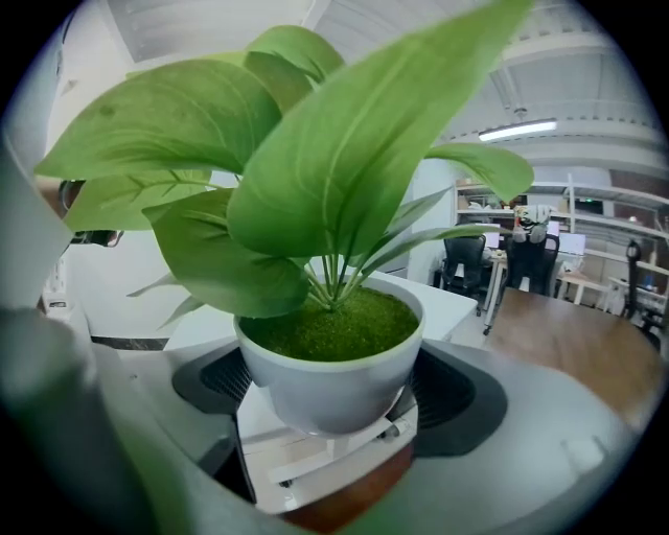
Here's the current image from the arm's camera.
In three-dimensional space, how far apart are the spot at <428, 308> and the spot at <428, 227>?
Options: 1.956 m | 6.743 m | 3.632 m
1.956 m
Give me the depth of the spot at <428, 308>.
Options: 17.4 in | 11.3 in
11.3 in
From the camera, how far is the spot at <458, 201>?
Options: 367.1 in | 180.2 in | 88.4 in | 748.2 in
88.4 in
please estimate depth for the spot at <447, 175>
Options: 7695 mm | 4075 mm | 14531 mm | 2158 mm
2158 mm
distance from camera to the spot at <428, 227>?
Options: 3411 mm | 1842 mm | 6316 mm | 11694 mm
1842 mm
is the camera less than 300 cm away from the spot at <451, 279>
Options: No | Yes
Yes
